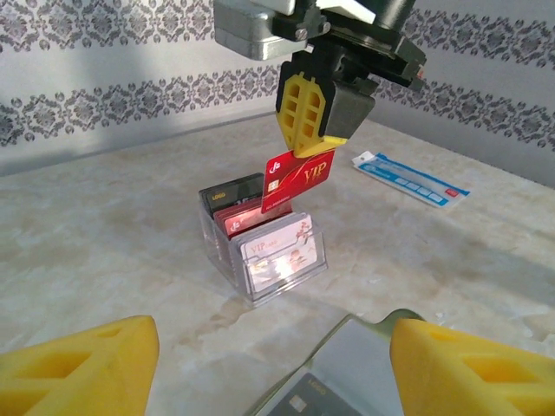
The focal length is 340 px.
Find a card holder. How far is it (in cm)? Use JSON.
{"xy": [258, 277], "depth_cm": 34.2}
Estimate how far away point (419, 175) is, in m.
0.59
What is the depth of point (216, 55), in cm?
69.7
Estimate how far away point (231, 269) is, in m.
0.36
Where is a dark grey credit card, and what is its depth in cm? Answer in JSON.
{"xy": [310, 398], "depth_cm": 25.3}
